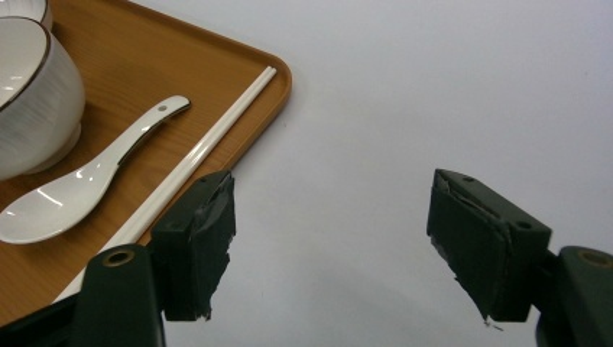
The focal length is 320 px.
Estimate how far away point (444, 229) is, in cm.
8.7
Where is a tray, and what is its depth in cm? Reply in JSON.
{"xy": [148, 58], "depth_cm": 27.3}
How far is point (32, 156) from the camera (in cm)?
18.9
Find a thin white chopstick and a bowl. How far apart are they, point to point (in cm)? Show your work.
Thin white chopstick: at (129, 234), depth: about 18.4 cm
Bowl: at (41, 83), depth: about 17.6 cm
Offset across the image: about 9.8 cm
Depth offset = 18.4 - 17.6 = 0.8 cm
Total distance = sqrt(offset across the image^2 + depth offset^2) = sqrt(9.8^2 + 0.8^2) = 9.8 cm
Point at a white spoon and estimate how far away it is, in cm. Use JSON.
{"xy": [44, 213], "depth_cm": 18.4}
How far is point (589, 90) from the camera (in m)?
0.204
